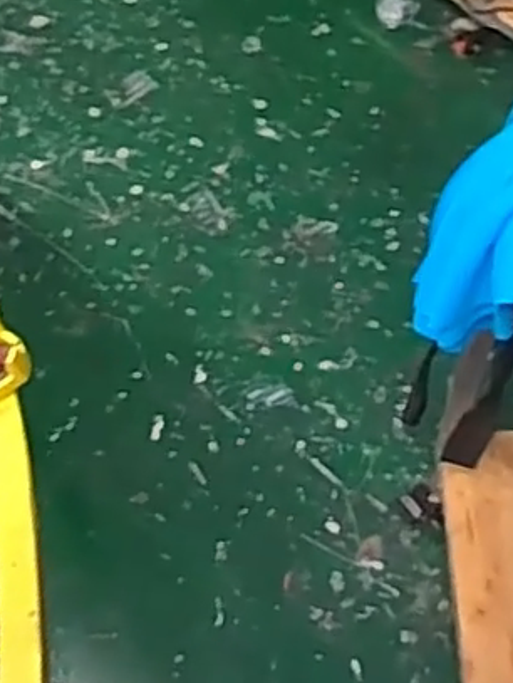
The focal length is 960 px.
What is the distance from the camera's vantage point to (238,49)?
2110 mm

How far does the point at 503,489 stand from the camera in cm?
140.7

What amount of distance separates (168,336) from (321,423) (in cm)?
32.1

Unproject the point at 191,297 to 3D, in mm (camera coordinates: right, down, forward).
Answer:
(-117, -80, 1769)

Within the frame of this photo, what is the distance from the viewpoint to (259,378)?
167.1 centimetres

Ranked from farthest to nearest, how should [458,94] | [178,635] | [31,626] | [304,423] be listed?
[458,94], [304,423], [178,635], [31,626]

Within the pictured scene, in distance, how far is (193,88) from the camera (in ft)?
6.706

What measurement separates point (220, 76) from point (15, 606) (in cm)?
147.8

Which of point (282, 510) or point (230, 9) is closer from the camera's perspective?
point (282, 510)

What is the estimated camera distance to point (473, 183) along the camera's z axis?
87.4cm

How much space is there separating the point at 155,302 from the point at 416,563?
65.8 cm

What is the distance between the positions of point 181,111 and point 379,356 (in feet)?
2.333

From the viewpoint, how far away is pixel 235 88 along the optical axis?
2.048 m

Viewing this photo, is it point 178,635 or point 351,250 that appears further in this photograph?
point 351,250

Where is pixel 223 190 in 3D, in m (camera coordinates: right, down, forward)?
(-0.064, -0.299, 1.908)

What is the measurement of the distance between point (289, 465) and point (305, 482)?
0.040 metres

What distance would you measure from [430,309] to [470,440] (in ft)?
1.349

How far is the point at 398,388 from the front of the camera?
5.422ft

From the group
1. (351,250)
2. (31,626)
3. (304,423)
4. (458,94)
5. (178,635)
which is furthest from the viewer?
(458,94)

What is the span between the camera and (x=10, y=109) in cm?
204.8

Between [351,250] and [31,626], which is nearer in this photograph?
[31,626]

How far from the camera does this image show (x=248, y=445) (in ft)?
5.275

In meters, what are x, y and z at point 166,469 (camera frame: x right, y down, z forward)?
(-0.147, 0.210, 1.593)
